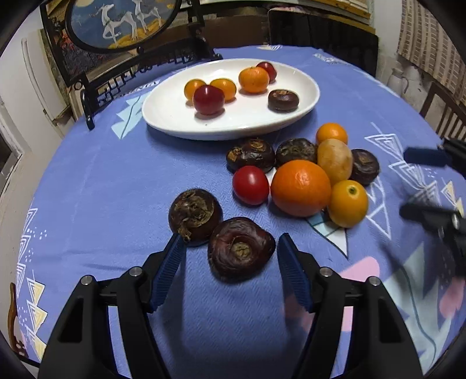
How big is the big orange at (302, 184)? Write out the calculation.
Real size ≈ 4.0 cm
Opposite edges: (292, 216), (310, 161)
Size in the image = √((310 − 292)² + (216 − 161)²) = 58 px
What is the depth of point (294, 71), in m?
0.24
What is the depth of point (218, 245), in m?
0.11
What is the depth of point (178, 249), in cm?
10.6
